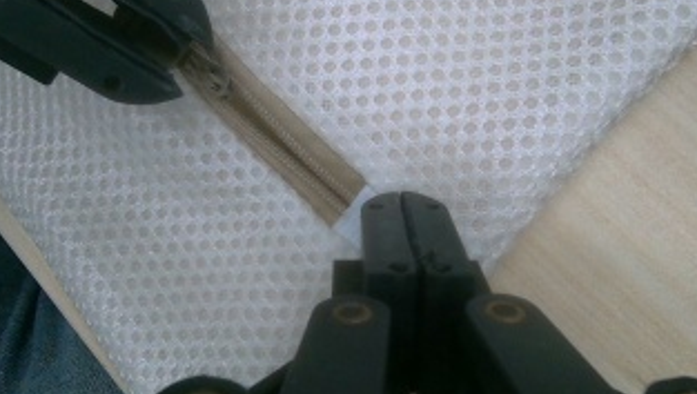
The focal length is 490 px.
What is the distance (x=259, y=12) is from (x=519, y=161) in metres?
0.072

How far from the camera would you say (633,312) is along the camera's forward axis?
10.3 centimetres

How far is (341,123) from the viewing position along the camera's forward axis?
0.376 feet

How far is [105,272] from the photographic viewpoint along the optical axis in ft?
0.397

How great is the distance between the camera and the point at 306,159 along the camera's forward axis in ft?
0.373

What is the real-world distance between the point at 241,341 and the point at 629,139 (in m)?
0.095

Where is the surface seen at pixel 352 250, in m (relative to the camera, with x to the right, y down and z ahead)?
(0.001, 0.011, 0.098)

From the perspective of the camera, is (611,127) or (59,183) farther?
(59,183)

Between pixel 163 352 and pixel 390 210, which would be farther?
pixel 163 352

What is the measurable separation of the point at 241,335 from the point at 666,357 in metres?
0.092

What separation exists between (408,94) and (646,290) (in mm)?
67

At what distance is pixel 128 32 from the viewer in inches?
3.64

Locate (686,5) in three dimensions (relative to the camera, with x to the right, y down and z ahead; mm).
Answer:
(69, -39, 97)

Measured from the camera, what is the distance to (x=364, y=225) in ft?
0.271

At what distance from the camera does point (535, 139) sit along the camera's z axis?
10.4 cm

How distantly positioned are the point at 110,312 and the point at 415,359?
0.271 ft

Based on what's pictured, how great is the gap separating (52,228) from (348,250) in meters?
0.080

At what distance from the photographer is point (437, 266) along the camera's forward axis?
0.073 metres

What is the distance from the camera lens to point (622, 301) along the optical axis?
103mm

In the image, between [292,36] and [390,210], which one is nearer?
[390,210]

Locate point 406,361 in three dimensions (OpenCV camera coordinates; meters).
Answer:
(0.009, 0.025, 0.073)
